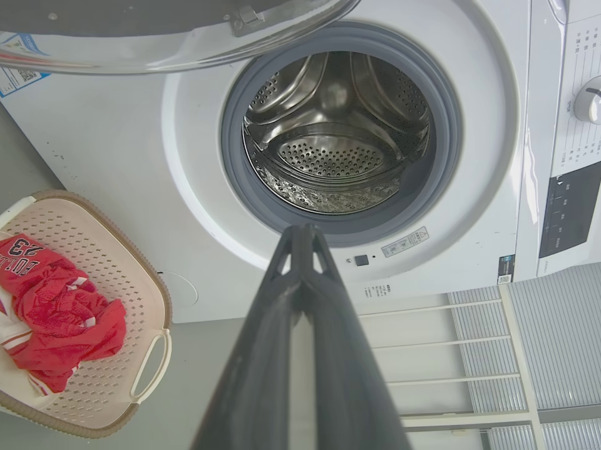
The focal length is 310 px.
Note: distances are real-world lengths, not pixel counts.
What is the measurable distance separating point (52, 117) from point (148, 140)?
151mm

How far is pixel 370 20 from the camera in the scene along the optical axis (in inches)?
13.79

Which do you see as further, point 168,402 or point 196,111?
point 168,402

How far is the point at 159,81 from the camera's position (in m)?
0.40

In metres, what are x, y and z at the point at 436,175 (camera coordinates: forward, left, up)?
(0.447, -0.200, 0.074)

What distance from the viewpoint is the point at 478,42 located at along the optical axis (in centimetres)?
34.4

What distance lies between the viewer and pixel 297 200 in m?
0.59

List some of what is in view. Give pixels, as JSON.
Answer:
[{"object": "white wire rack", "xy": [459, 350]}]

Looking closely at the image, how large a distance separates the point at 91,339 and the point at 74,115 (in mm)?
334

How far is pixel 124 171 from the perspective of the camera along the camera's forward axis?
488 millimetres

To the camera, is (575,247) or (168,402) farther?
(168,402)

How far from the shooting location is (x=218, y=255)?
0.57 m

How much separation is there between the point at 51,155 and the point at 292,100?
0.52m

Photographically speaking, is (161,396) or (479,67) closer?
(479,67)

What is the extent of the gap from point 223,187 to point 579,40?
505 mm

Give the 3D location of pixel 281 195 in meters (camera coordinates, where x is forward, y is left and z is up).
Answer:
(0.569, 0.036, 0.054)

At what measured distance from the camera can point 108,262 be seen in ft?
1.67

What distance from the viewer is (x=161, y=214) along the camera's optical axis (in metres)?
0.53
